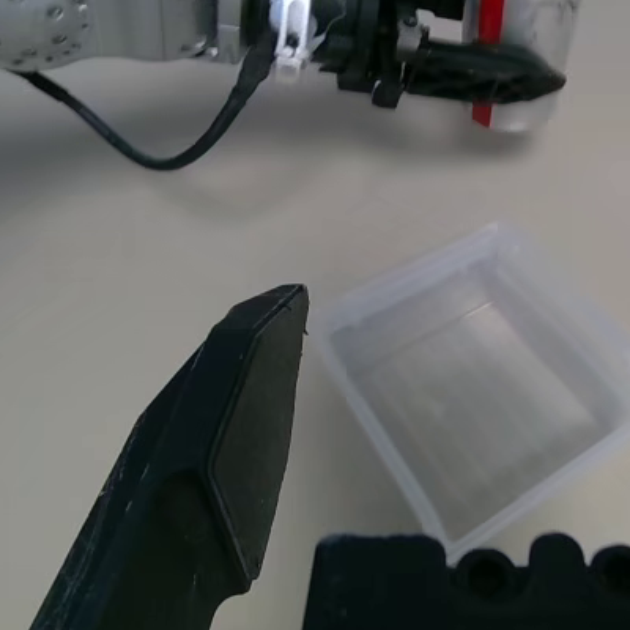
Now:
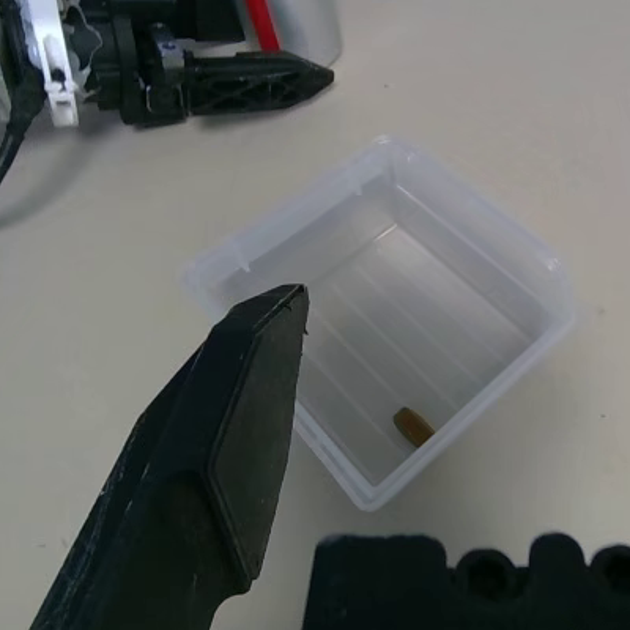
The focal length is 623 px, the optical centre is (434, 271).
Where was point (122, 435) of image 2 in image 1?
hidden
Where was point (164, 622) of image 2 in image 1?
on the gripper
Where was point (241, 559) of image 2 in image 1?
on the gripper
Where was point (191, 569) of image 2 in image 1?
on the gripper
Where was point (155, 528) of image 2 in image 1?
on the gripper
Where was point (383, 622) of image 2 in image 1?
on the gripper
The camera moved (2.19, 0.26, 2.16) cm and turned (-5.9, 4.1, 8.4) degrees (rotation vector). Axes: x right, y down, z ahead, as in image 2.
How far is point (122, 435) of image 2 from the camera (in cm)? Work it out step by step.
In image 1: hidden, so can't triangulate
Estimated depth ≈ 24.4 cm
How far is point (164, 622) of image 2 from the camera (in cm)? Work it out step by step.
In image 1: it moves with the camera, so can't triangulate
Estimated depth ≈ 7.0 cm
